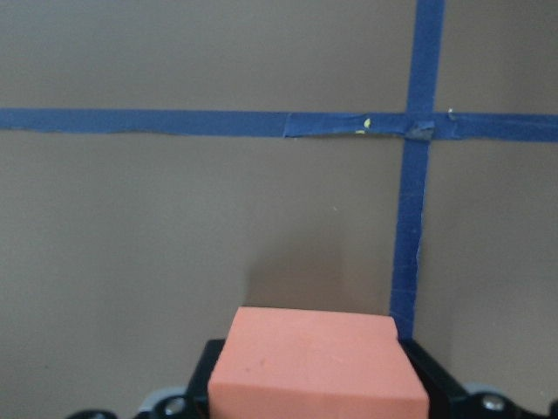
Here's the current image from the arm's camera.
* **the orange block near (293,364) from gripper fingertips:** 4 centimetres.
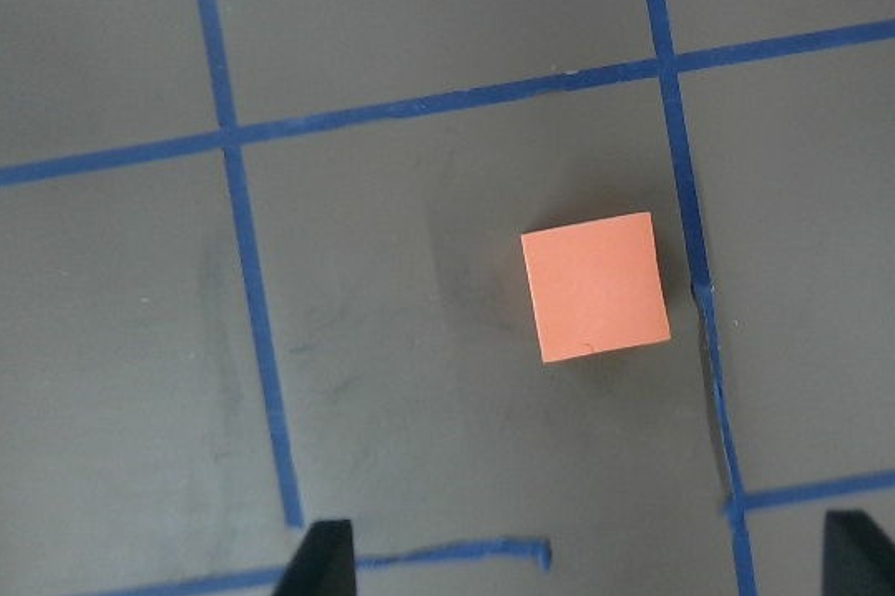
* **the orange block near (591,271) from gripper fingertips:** 21 centimetres.
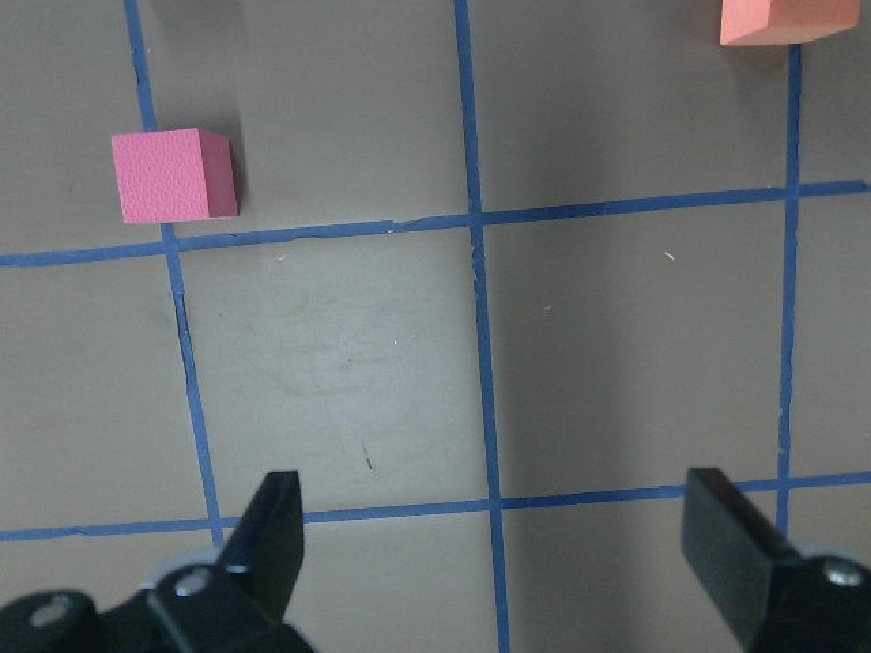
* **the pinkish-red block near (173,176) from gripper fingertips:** 36 centimetres.
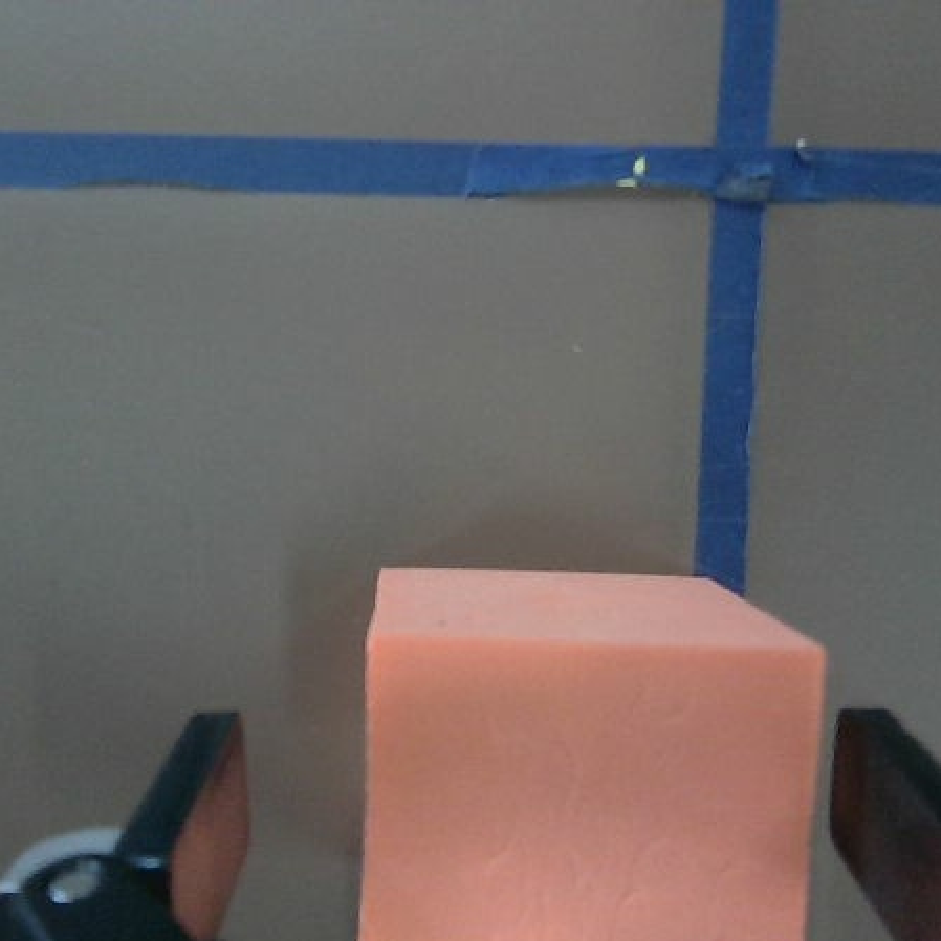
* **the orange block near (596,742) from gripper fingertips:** 3 centimetres.
